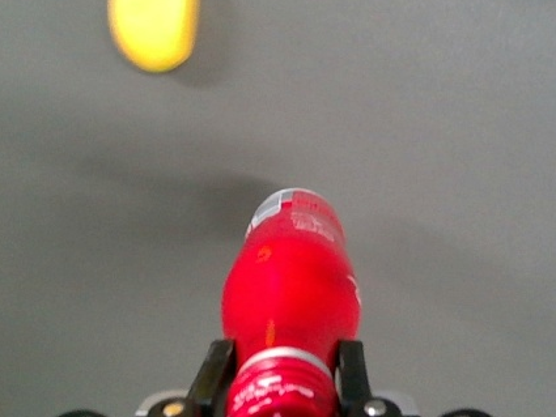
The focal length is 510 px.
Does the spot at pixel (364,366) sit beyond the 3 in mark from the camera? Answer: Yes.
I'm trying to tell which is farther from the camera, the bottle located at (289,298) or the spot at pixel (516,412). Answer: The spot at pixel (516,412).
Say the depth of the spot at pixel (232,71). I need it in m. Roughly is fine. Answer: 0.37 m.
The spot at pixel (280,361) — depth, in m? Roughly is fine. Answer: 0.12 m.
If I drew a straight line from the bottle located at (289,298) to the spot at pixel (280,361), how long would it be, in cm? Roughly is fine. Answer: 3 cm.
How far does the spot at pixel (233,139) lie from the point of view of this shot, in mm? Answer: 390 mm.
